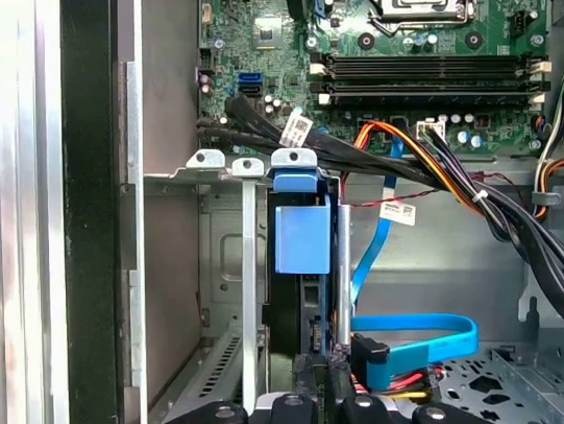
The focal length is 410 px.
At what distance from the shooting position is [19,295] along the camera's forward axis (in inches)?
13.36

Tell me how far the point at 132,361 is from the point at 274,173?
0.089 m

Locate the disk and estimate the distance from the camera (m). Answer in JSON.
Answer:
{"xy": [301, 268], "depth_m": 0.159}

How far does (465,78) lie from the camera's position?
0.910ft

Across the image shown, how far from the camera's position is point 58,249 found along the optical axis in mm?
335

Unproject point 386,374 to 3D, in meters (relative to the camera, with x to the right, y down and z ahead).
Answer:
(0.039, 0.060, 0.152)

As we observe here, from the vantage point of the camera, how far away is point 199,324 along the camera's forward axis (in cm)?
30.7

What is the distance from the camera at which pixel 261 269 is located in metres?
0.167

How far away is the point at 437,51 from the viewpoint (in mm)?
284

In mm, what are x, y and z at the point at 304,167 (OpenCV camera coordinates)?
(9, -17, 157)

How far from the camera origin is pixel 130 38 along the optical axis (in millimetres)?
150

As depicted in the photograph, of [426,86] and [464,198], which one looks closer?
[464,198]

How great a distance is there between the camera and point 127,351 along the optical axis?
15.5 cm

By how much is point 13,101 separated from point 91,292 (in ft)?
0.861

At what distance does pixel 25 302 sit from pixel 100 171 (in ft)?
0.841

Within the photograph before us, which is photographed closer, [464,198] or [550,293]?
[550,293]

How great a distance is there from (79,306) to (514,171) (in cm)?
28.7

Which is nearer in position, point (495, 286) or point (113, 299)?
point (113, 299)
